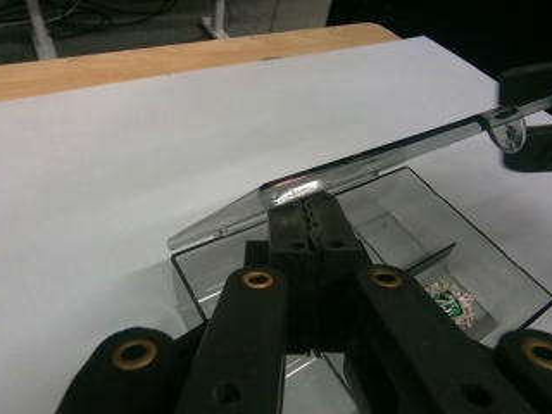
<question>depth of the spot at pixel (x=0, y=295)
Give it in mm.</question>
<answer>204</answer>
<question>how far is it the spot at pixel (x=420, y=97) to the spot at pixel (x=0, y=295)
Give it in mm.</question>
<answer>437</answer>
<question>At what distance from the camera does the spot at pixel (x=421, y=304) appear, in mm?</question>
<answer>66</answer>
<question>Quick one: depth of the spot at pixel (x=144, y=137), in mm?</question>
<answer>311</answer>
